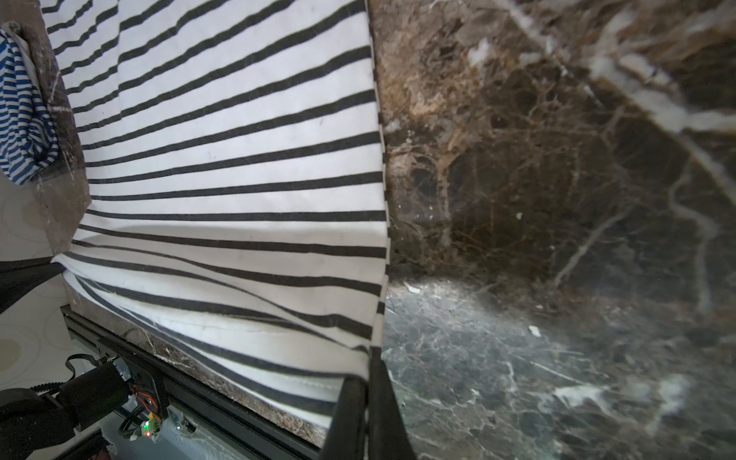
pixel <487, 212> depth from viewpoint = 11.5 centimetres
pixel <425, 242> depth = 13.2 centimetres
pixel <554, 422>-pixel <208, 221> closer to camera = Pixel <554, 422>
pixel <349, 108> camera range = 13.1 centimetres
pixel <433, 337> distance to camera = 14.1 centimetres
